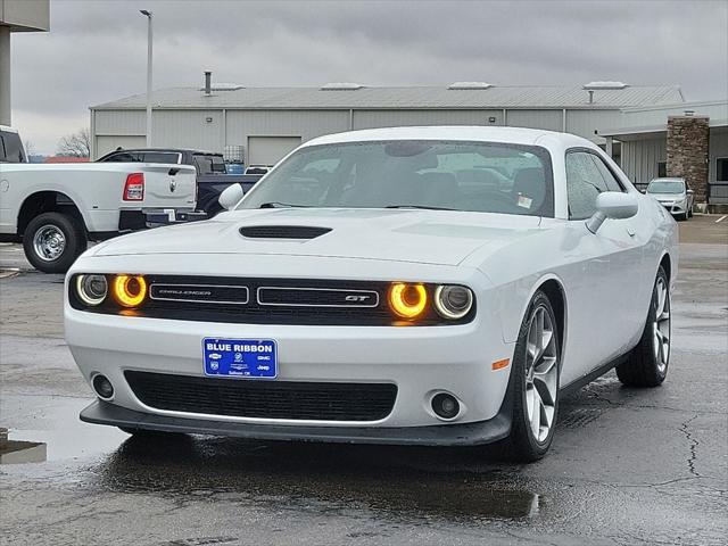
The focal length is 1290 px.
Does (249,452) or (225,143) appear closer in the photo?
(249,452)

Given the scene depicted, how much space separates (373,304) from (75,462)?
1.55 meters

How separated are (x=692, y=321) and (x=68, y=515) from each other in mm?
8059

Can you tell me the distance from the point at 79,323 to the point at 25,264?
1390cm

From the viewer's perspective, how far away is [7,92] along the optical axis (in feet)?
107

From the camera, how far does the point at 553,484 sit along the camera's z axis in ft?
16.8

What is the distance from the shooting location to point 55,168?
16.3m

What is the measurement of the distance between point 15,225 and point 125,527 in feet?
42.2

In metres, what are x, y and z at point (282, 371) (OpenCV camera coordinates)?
(-0.30, 0.37, 4.82)

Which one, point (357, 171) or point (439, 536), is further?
point (357, 171)

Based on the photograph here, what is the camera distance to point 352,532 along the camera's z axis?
4359 millimetres

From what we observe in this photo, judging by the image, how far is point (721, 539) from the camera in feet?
14.2

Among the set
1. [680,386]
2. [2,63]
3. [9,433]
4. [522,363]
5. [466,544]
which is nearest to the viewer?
[466,544]

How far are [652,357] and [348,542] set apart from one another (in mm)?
3682

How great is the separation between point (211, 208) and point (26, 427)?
13861 mm

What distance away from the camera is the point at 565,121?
5712 centimetres

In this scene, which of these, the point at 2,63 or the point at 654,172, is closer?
the point at 2,63

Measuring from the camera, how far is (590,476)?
5281 mm

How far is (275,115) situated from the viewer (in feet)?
195

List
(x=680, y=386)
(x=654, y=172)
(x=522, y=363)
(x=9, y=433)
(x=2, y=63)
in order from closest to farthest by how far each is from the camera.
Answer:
(x=522, y=363) → (x=9, y=433) → (x=680, y=386) → (x=2, y=63) → (x=654, y=172)

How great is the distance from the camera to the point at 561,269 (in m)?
5.65

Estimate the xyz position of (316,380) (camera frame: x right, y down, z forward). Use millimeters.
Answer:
(-177, 402, 4828)

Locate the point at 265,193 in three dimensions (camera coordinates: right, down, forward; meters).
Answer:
(-0.51, -0.41, 6.71)
